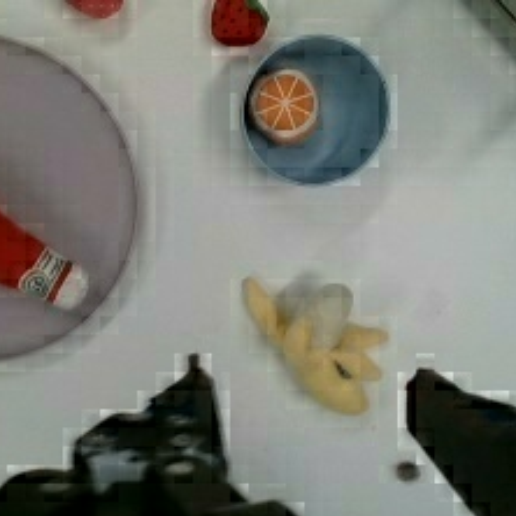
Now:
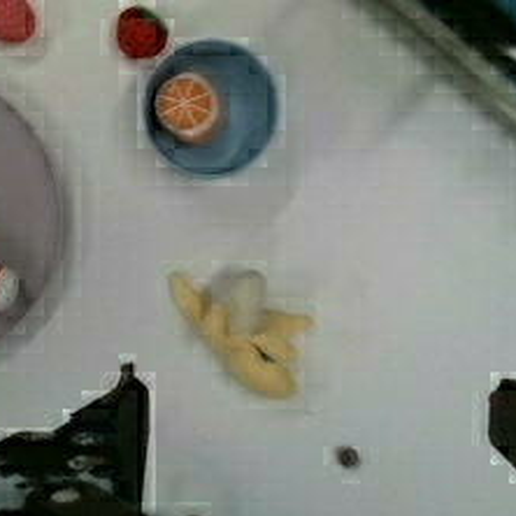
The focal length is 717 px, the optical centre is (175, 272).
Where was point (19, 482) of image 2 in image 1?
on the gripper
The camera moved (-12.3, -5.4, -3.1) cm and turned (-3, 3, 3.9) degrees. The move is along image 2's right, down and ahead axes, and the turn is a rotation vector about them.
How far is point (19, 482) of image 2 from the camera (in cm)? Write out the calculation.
Match in image 1: it moves with the camera, so can't triangulate
Estimated depth ≈ 10.6 cm
